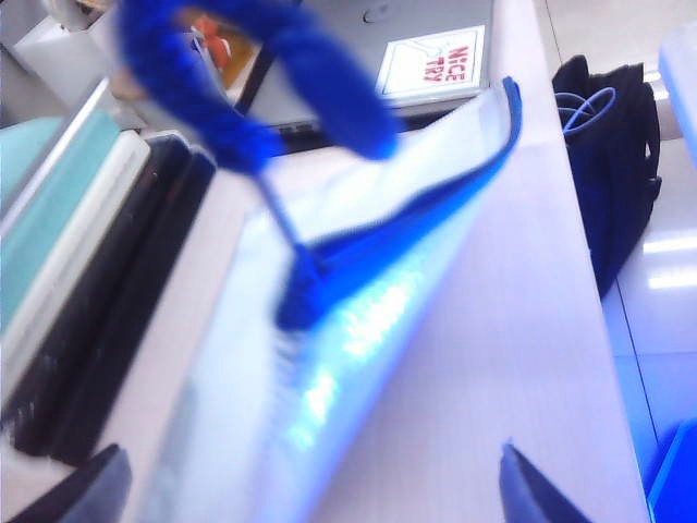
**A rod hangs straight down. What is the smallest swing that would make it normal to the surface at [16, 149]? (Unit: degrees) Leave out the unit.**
2

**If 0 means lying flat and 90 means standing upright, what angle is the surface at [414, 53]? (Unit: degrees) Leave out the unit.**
1

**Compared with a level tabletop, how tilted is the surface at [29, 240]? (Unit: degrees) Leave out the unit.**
74

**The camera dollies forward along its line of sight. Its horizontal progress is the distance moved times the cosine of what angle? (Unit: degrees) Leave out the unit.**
47

